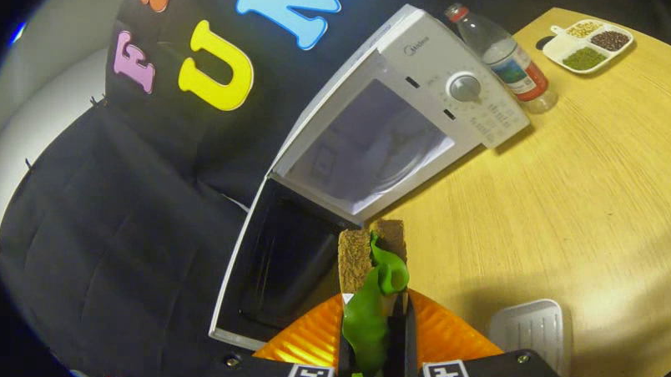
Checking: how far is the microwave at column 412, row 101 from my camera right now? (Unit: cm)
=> ~32.7 centimetres
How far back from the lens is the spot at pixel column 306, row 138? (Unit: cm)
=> ~39.3 centimetres
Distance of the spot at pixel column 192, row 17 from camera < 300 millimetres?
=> no
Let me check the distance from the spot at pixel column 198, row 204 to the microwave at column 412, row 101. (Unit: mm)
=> ~1066 millimetres
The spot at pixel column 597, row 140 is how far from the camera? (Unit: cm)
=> ~21.3 centimetres
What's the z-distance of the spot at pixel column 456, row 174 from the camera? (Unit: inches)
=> ~17.0 inches
